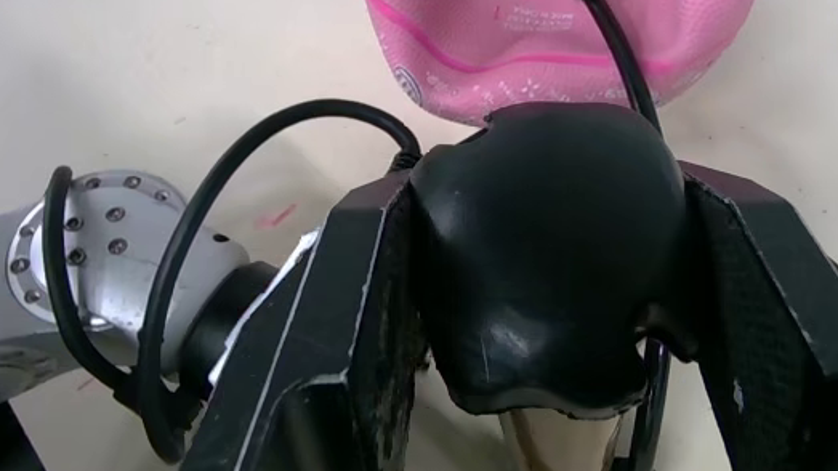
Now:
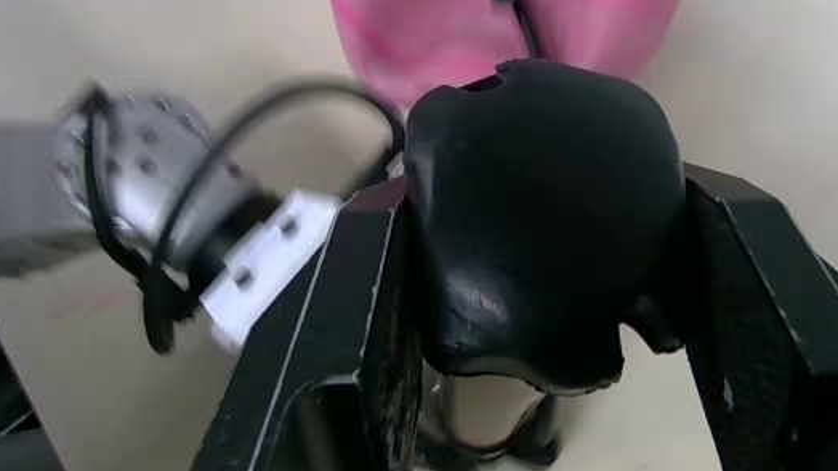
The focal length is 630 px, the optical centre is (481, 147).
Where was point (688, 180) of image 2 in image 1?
on the gripper
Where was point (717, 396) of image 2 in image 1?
on the gripper
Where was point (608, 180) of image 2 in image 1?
on the gripper
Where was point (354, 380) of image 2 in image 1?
on the gripper
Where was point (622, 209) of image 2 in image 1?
on the gripper
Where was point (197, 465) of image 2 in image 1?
on the gripper
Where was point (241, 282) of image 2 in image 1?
hidden
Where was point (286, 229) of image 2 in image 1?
hidden
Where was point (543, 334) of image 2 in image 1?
on the gripper
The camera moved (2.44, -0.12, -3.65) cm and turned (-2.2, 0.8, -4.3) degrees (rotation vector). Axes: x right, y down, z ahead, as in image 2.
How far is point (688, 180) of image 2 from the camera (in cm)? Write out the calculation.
Same point in image 1: it moves with the camera, so can't triangulate
Depth ≈ 8.5 cm
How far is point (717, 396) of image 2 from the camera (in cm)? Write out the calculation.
Same point in image 1: it moves with the camera, so can't triangulate
Depth ≈ 7.3 cm
